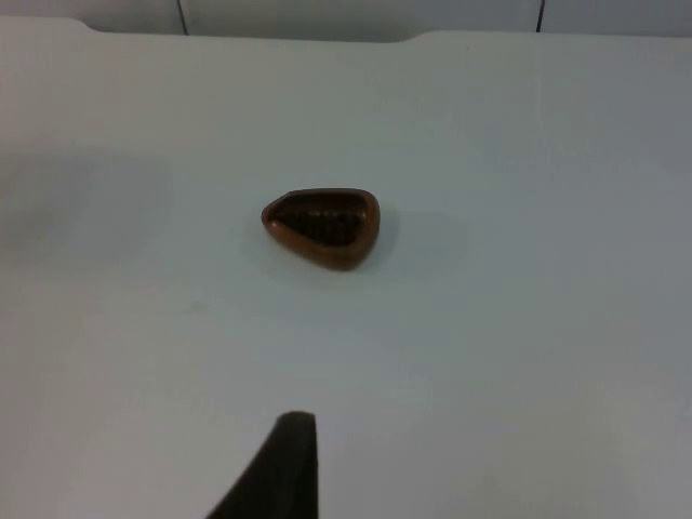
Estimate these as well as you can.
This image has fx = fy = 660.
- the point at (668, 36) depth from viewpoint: 70 centimetres
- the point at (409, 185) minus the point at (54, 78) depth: -13 centimetres
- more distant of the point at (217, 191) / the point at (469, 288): the point at (217, 191)
